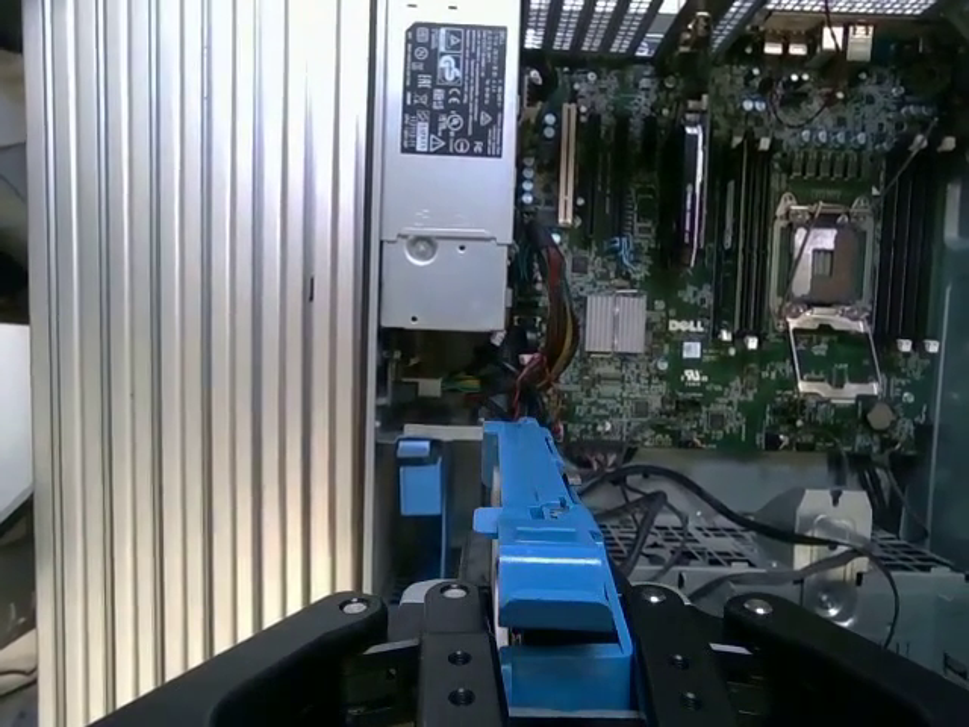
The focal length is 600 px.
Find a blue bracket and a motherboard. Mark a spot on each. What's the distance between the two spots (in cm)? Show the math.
Blue bracket: at (556, 586), depth ≈ 10.2 cm
Motherboard: at (748, 235), depth ≈ 45.0 cm
Gap across the image ≈ 23.4 cm
Depth gap = 45.0 - 10.2 = 34.8 cm
Total distance = √(gap across the image² + depth gap²) = √(23.4² + 34.8²) = 41.9 cm
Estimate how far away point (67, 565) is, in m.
0.482
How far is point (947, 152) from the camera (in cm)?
44.1
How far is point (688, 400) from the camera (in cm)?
45.7
